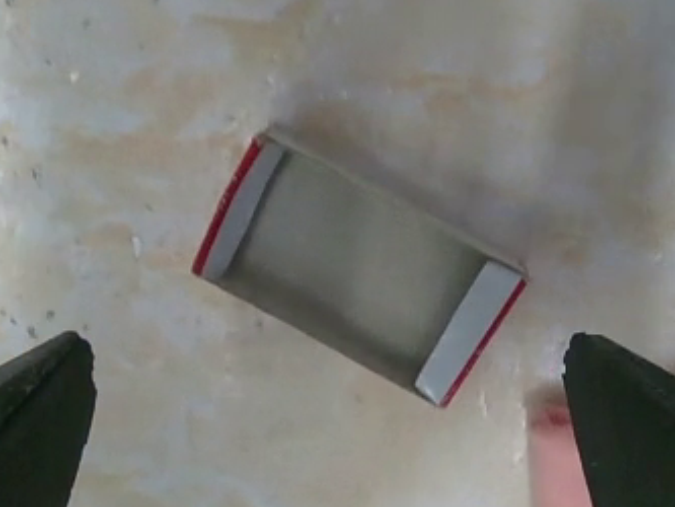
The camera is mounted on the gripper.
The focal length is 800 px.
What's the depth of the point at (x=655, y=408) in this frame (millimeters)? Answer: around 107 millimeters
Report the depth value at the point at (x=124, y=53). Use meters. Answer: around 0.183 meters
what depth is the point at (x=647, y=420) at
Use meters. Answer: around 0.111 meters
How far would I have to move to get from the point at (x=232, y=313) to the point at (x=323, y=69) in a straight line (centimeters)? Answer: around 6.3 centimeters
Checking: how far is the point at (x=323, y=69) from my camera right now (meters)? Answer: around 0.176 meters
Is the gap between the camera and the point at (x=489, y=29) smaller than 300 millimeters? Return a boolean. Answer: true
